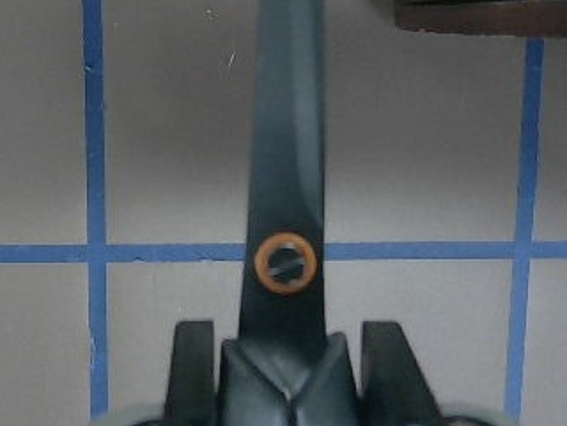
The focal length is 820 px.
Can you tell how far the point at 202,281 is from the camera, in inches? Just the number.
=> 17.8
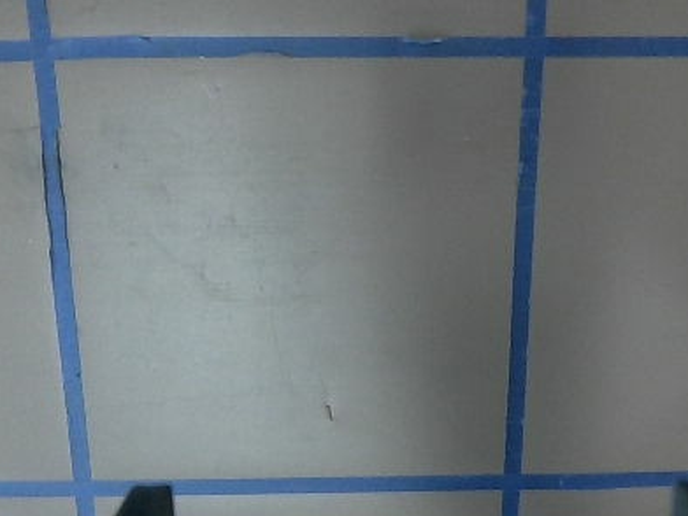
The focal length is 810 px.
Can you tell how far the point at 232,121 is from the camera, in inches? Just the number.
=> 16.2
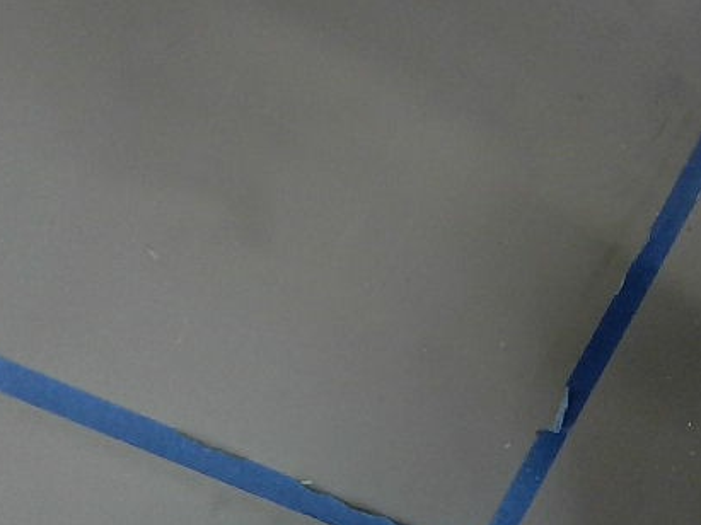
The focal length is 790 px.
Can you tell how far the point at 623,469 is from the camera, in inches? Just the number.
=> 10.6
